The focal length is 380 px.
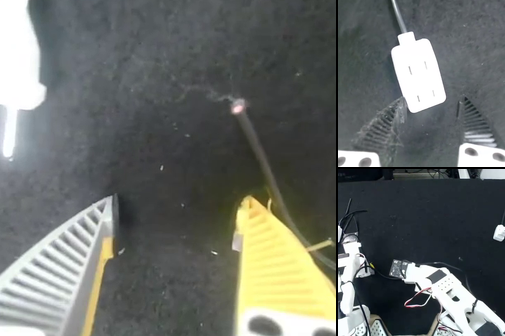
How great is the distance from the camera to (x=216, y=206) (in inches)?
4.65

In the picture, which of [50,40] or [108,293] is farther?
[108,293]

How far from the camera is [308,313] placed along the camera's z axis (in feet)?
0.265

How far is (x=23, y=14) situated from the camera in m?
0.088

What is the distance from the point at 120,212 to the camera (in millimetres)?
117

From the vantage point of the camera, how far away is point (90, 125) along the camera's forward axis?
0.106 m

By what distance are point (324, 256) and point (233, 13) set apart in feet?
0.273

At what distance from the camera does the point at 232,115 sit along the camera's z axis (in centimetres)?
10.8

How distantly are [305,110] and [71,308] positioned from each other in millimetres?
80

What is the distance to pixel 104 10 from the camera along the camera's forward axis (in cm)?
9.5

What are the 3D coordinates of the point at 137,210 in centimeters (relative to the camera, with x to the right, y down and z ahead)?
(-1.0, 1.3, 11.7)

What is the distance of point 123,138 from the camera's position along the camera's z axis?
108 millimetres

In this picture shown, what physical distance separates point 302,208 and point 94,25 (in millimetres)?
82

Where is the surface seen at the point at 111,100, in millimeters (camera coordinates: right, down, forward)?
(-16, -19, 104)

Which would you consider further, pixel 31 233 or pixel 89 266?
pixel 31 233

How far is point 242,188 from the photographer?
0.116m

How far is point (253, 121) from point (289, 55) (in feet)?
0.065

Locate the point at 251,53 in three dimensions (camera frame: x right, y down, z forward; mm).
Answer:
(23, -31, 101)

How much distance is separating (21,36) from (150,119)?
39 mm

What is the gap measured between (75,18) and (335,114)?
0.251 feet

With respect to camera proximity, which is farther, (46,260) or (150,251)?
(150,251)
